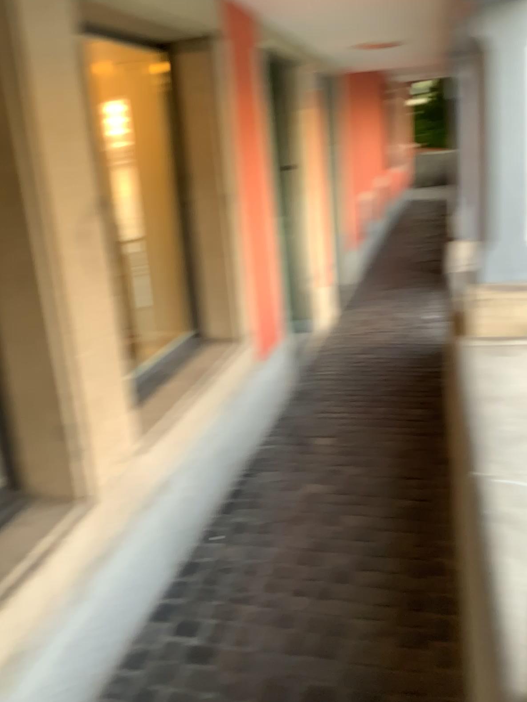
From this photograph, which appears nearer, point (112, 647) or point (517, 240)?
point (112, 647)

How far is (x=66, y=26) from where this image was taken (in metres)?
1.83

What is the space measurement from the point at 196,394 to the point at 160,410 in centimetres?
24

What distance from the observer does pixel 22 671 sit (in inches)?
65.2

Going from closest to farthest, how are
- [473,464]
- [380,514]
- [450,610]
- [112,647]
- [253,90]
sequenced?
1. [473,464]
2. [112,647]
3. [450,610]
4. [380,514]
5. [253,90]

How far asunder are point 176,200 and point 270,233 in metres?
0.59

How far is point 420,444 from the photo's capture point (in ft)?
11.0

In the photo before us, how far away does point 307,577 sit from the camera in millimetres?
2405

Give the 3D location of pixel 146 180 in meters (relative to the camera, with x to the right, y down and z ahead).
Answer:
(-0.57, -0.83, 3.41)

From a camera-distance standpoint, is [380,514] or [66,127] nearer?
[66,127]

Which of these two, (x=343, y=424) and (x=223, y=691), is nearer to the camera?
(x=223, y=691)

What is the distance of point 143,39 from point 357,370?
96.3 inches

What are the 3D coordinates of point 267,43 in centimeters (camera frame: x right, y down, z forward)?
(2, -197, 447)

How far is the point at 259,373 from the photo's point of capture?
141 inches

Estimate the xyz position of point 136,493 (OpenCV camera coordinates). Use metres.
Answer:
(-0.39, 0.44, 2.21)

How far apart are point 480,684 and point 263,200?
9.34 feet

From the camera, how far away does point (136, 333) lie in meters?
3.49

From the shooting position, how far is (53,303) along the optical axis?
1.84m

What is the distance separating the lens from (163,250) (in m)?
3.46

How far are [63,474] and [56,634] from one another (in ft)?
1.37

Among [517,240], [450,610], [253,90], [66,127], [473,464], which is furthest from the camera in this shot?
[253,90]

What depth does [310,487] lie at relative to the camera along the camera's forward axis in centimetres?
301

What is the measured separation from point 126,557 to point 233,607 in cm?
40
